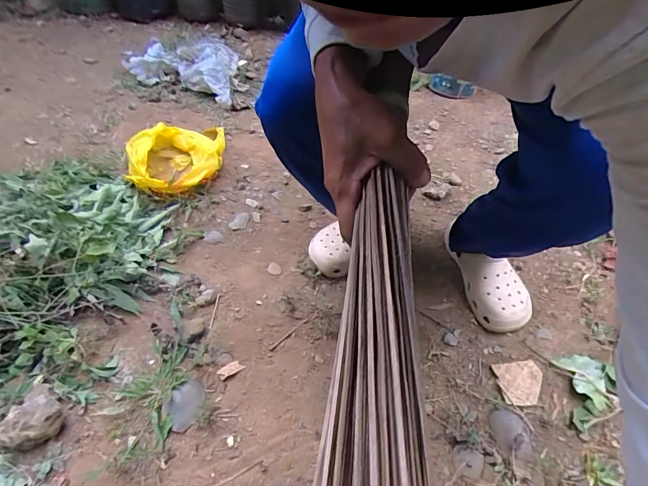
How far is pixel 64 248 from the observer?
0.601m

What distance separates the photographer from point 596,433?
53.0 centimetres

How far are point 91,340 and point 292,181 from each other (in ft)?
1.666

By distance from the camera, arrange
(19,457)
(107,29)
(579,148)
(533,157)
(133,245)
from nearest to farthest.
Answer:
(579,148) → (533,157) → (19,457) → (133,245) → (107,29)

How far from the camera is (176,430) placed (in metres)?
0.489

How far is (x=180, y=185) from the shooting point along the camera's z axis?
0.775 metres

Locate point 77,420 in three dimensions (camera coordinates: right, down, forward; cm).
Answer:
(-32.5, 23.4, 49.7)

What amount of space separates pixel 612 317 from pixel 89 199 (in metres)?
0.977

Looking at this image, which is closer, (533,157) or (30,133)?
(533,157)

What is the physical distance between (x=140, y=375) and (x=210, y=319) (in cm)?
12.4

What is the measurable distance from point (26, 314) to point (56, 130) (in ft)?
2.038

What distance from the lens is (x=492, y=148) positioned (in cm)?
101.5

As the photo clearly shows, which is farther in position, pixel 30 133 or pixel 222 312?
pixel 30 133

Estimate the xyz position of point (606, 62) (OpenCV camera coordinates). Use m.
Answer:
(0.113, -0.072, 0.151)

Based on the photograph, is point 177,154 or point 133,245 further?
point 177,154

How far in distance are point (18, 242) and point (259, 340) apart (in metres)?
0.394

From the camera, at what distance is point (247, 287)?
0.667m

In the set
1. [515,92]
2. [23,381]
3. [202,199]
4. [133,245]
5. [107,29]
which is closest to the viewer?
[515,92]

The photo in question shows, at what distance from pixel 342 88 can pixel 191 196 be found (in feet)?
1.904

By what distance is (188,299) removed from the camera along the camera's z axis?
0.626m

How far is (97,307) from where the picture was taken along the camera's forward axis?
0.586m

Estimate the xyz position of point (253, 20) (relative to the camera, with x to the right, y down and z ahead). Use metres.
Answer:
(-0.279, -0.877, 1.485)

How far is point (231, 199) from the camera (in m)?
0.808
